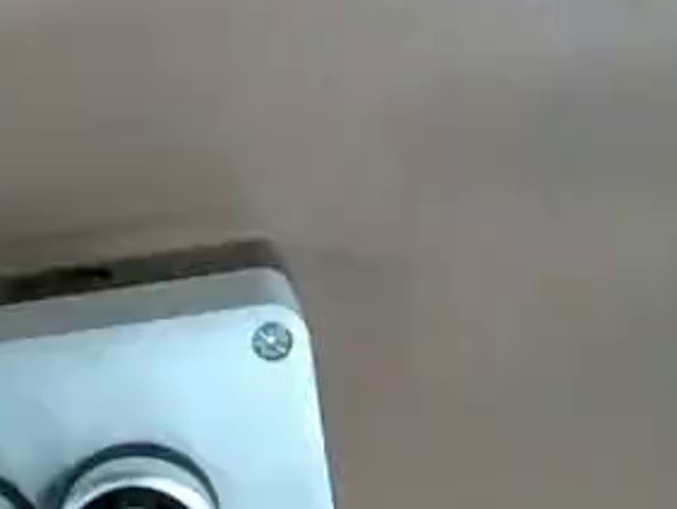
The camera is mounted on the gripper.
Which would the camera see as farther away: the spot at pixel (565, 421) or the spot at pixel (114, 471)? spot at pixel (565, 421)
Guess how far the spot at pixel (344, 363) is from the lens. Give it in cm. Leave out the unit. 23.2
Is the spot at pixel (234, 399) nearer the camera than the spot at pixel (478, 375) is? yes
